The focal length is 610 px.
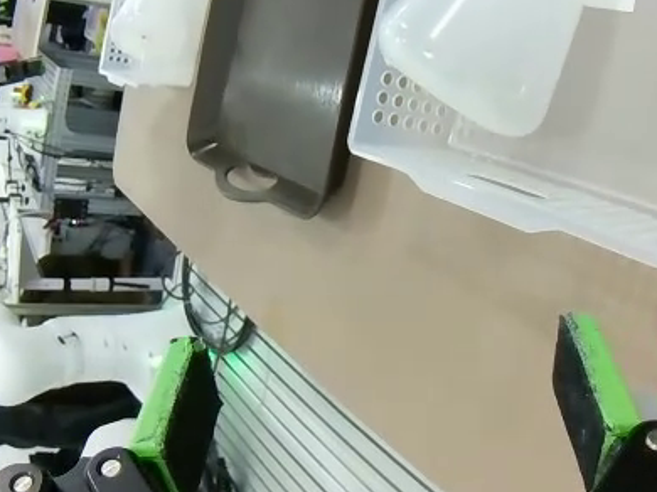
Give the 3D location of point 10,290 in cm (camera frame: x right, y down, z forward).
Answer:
(-141.7, 21.8, 247.8)

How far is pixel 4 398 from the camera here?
0.790 meters

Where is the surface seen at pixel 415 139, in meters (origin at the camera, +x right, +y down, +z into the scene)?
(0.055, -0.067, 0.380)

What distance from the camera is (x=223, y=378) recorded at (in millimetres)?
965

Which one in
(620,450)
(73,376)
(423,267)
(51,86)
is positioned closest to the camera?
(620,450)

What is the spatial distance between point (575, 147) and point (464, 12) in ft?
0.326

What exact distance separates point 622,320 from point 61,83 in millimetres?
2451

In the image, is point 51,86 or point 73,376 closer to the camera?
point 73,376

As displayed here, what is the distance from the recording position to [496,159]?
1.198ft

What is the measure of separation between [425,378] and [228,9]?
452 mm

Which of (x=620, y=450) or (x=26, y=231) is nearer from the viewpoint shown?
(x=620, y=450)

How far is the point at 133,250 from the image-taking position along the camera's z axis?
3.327m

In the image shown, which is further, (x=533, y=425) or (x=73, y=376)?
(x=73, y=376)

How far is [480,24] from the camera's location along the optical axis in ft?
0.936

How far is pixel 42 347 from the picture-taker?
85.7cm

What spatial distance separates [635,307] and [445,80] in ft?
0.506

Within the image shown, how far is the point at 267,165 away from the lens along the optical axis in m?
0.581

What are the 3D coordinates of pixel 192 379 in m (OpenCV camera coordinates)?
(-0.032, 0.032, 0.141)

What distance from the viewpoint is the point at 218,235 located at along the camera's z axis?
0.672 m

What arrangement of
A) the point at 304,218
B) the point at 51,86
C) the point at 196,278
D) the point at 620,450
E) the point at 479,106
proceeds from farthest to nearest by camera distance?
the point at 51,86 → the point at 196,278 → the point at 304,218 → the point at 479,106 → the point at 620,450

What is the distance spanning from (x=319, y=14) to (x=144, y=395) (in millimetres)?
730

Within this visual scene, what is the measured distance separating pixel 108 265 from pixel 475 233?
9.989ft

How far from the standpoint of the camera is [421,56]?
11.64 inches
